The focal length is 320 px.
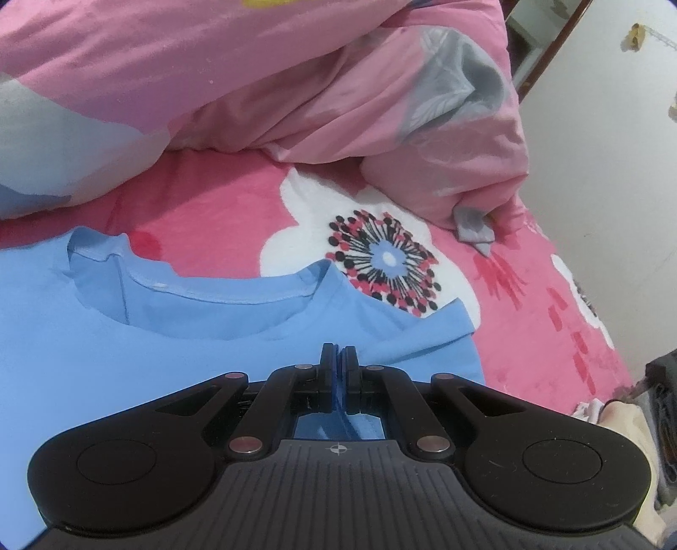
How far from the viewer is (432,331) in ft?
0.633

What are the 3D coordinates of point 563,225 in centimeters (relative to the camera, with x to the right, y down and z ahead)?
(106.6, -25.0, 123.7)

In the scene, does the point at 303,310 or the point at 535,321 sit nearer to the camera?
the point at 303,310

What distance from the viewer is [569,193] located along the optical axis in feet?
3.948

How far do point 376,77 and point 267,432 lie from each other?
1.034ft

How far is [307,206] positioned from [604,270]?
1.386 meters

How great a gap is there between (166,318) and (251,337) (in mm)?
55

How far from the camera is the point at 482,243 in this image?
16.10 inches

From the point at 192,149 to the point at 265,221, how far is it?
11.3cm

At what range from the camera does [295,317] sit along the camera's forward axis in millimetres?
209

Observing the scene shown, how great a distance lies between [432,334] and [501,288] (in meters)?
0.236

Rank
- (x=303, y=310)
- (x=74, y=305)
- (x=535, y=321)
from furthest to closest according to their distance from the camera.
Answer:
(x=535, y=321)
(x=303, y=310)
(x=74, y=305)

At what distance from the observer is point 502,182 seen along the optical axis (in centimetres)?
33.6

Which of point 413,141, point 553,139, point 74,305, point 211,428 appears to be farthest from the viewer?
point 553,139

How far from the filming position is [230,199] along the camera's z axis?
254 mm

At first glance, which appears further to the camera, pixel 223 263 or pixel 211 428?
pixel 223 263

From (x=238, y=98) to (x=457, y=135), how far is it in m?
0.216

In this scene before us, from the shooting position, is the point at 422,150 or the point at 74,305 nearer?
the point at 74,305

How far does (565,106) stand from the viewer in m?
1.179

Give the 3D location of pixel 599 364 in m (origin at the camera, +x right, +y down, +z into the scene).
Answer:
(0.452, 0.152, 0.401)

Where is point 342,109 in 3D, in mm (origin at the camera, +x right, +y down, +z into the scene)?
(1, -165, 281)

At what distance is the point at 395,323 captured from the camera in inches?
9.17

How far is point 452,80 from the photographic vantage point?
0.253 metres
